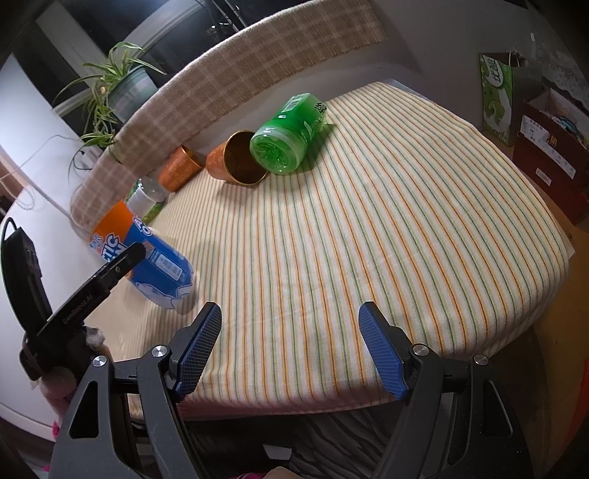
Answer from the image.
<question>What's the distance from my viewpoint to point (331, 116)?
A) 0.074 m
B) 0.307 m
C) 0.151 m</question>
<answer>B</answer>
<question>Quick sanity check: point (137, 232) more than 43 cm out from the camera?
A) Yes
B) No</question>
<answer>B</answer>
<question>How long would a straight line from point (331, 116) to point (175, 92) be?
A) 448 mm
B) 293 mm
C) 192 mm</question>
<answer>B</answer>
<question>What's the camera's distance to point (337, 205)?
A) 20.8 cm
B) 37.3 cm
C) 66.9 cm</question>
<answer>A</answer>
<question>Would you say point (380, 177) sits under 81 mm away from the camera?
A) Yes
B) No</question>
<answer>B</answer>
